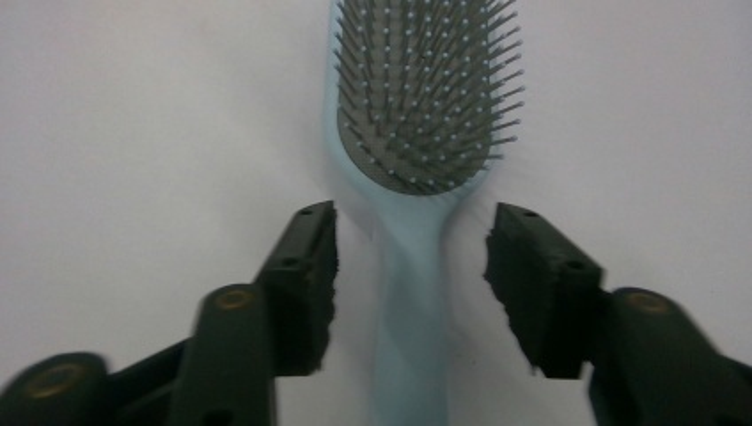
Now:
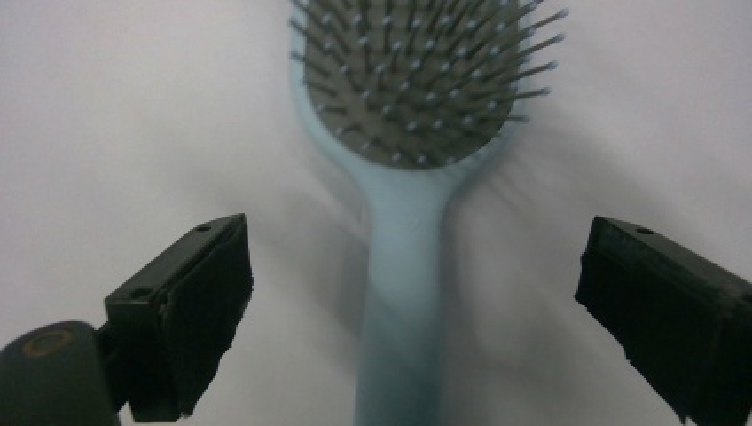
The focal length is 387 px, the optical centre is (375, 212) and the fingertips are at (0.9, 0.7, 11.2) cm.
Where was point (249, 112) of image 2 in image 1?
[283, 152]
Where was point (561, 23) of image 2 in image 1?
[520, 96]
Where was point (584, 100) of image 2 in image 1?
[540, 150]
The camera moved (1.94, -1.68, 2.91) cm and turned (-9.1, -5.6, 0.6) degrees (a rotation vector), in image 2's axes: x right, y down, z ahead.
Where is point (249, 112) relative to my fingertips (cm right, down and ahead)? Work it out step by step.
In image 1: (283, 152)
Lens distortion: small
Corrected for the turn = (283, 152) rotated by (9.1, 5.6, -0.6) degrees = (319, 89)
Parallax in x = 319 − 249 = 70 px
Pixels from centre = 319 − 375 = -56 px
Depth = (focal length × move right − pixels from centre × move ahead) / parallax = (387 × 1.94 − (-56) × 2.91) / 70 = (750.78 − (-162.96)) / 70 = 913.74 / 70 = 13.1 cm
Right of the camera = (x − centre x) × depth / focal length = (249 − 375) × 13.1 / 387 = -4.3 cm
Down from the camera = (y − centre y) × depth / focal length = (112 − 212) × 13.1 / 387 = -3.4 cm
From the fingertips = (right, down, depth) − fingertips = (-4.3, -3.4, 13.1) − (0.9, 0.7, 11.2) = (-5.2, -4.1, 1.9) cm
Would the fingertips close on that exact spot? no
